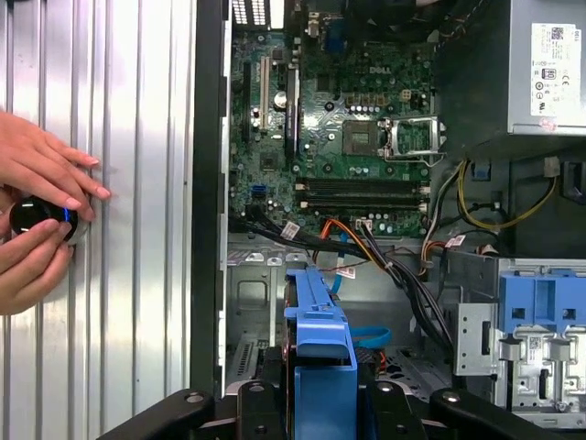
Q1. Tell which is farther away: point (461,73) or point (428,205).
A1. Point (428,205).

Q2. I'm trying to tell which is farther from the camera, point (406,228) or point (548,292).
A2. Point (406,228).

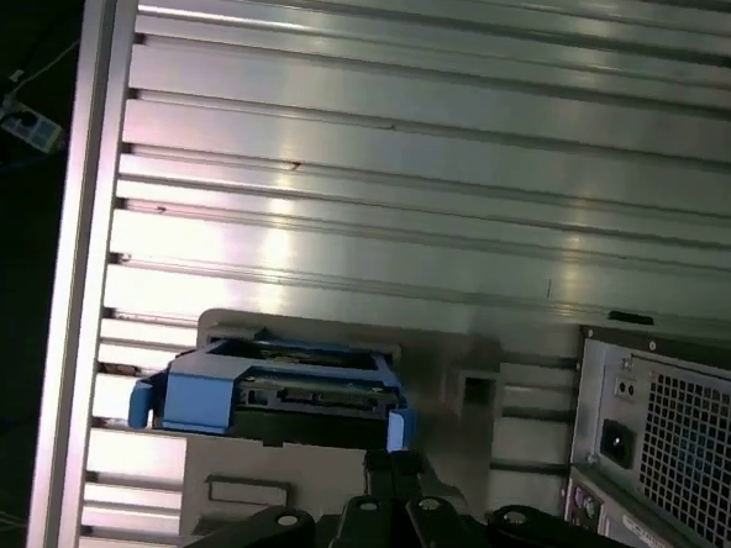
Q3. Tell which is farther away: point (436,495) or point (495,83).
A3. Point (495,83).

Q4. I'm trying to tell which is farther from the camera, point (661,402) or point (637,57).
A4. Point (637,57).

